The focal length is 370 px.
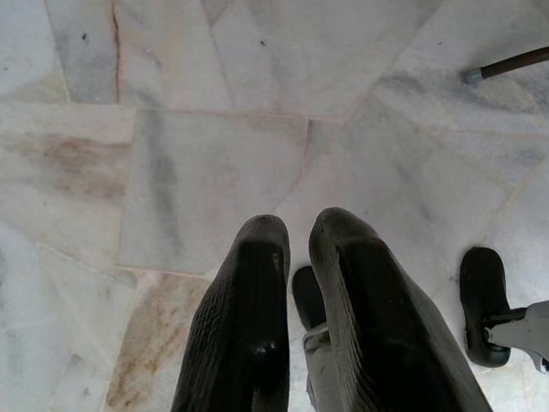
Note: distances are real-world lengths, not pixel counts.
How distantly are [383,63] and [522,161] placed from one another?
1.030 ft

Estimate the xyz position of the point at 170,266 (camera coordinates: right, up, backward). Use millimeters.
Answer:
(-199, -116, -711)

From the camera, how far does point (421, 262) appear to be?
0.67m

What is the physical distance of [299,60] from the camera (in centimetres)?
73.2

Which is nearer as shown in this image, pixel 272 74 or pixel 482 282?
pixel 482 282

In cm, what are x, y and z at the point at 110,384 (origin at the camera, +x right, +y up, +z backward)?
(-30.9, -33.7, -69.9)

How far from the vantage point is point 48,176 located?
2.481 ft

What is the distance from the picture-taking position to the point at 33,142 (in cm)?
76.9

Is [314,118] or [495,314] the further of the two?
[314,118]

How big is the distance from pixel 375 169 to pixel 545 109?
333mm

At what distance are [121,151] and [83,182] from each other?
9.9cm

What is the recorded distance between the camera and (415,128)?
2.299ft

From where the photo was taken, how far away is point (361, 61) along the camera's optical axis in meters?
0.72

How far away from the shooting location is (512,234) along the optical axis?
66.7cm

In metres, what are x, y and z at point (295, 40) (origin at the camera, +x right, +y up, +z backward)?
(0.042, 0.330, -0.738)

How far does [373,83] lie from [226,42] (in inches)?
12.07

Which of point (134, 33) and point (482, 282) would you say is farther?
point (134, 33)

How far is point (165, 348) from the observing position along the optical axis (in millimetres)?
696

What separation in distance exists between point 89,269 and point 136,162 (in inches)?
9.11

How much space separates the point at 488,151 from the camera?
687mm

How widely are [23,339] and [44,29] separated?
0.65 metres
